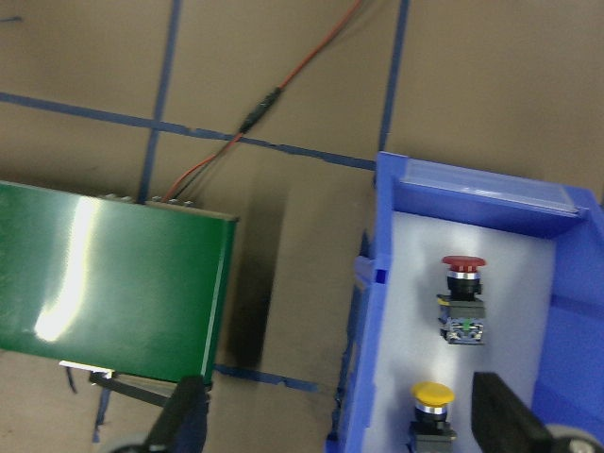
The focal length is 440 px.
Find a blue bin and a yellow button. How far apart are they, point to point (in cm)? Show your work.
Blue bin: pixel (564, 214), depth: about 39.0 cm
Yellow button: pixel (430, 394), depth: about 39.7 cm
Gap across the image: about 20.0 cm
Depth gap = 39.7 - 39.0 = 0.7 cm
Total distance = sqrt(gap across the image^2 + depth gap^2) = sqrt(20.0^2 + 0.7^2) = 20.0 cm
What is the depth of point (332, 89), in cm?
46.0
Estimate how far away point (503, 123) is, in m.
0.46
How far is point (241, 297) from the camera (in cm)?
45.8
